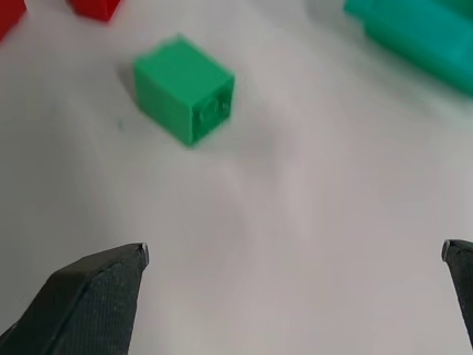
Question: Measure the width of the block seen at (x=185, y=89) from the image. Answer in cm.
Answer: Roughly 5.0 centimetres

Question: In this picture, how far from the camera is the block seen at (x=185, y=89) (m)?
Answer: Roughly 0.201 metres

